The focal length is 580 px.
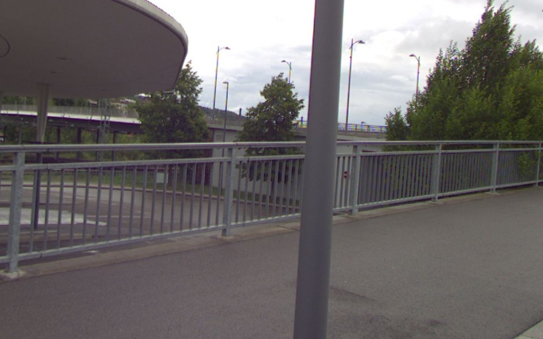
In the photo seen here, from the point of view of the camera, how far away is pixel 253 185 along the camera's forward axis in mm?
57676

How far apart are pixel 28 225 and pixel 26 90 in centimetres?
994

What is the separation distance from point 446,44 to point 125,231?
18.6 metres

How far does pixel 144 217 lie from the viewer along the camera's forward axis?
3375 centimetres

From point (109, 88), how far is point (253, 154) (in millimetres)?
24504

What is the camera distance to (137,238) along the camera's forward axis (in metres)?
27.2

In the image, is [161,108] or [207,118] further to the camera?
[207,118]

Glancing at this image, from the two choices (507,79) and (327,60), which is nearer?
(327,60)

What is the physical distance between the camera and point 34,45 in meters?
14.4

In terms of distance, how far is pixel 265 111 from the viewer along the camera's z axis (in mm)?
51543

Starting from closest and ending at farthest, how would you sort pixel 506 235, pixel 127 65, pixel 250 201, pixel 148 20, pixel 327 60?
pixel 327 60 → pixel 506 235 → pixel 148 20 → pixel 127 65 → pixel 250 201

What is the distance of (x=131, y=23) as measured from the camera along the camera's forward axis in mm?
13612

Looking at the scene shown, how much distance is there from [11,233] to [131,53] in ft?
38.1

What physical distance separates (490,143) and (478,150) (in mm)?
2240

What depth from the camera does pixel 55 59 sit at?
1698 centimetres

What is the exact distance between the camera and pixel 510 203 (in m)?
10.5

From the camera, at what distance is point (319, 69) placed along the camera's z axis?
2.96m

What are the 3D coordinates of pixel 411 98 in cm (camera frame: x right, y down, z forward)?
(354, -181, 1593)

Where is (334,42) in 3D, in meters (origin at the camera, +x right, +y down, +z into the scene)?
(0.29, -0.61, 2.93)

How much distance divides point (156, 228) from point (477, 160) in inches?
859

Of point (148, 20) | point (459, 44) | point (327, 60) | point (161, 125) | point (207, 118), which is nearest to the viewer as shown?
point (327, 60)

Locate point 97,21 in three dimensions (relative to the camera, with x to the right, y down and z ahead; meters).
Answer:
(-4.02, -3.31, 12.88)

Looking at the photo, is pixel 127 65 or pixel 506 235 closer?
pixel 506 235
